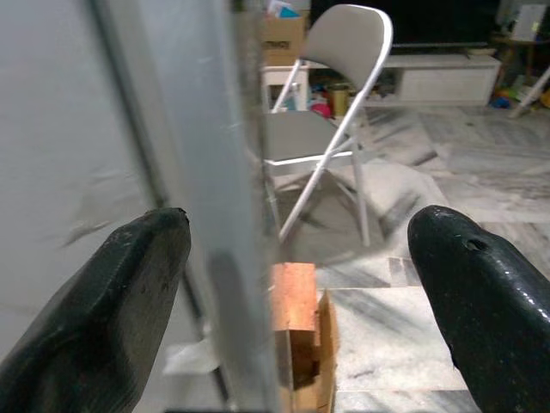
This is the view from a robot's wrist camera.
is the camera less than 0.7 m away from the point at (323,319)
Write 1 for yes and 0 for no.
0
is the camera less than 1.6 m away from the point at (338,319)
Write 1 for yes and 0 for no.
1
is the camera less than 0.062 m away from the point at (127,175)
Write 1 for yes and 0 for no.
0
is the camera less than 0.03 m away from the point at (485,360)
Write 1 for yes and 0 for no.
0
